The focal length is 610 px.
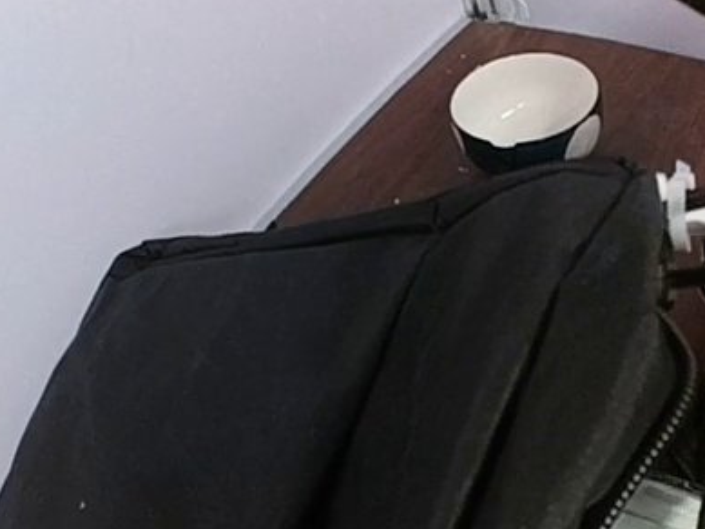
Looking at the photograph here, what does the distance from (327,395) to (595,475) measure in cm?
17.4

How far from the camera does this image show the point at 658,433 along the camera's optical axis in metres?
0.100

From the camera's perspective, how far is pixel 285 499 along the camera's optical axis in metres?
0.231

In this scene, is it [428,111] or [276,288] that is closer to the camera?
[276,288]

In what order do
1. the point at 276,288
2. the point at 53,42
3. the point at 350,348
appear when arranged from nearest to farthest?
the point at 350,348 → the point at 276,288 → the point at 53,42

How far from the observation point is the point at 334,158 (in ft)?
1.838

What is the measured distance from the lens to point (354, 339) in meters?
0.271

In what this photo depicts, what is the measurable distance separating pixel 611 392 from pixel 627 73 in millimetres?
484

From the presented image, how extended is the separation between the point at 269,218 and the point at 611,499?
18.87 inches

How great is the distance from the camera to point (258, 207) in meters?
0.557

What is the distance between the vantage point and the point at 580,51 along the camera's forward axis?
1.770 ft

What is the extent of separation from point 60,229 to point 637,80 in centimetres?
48.9

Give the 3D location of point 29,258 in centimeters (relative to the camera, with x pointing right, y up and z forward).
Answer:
(-24.0, 1.1, 41.5)

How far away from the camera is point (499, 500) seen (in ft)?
0.323

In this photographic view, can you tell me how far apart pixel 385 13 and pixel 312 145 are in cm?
15.8

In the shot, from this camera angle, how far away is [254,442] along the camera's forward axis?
257mm

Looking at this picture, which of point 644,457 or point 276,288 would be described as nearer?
point 644,457

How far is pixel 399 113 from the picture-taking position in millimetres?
570

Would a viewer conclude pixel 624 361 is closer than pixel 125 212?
Yes

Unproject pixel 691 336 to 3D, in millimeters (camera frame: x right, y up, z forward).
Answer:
(202, -39, 324)

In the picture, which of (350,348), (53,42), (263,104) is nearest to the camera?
(350,348)

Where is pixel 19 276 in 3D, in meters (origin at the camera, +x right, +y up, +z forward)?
(-0.248, -0.002, 0.411)

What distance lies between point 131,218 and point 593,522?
444 millimetres
